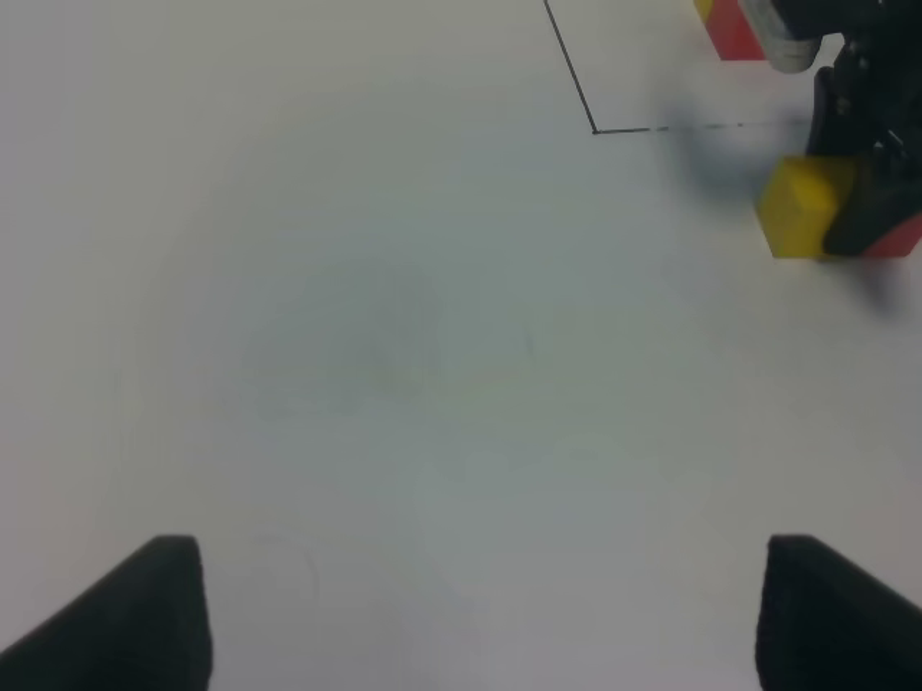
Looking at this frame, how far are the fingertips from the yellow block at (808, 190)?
396 millimetres.

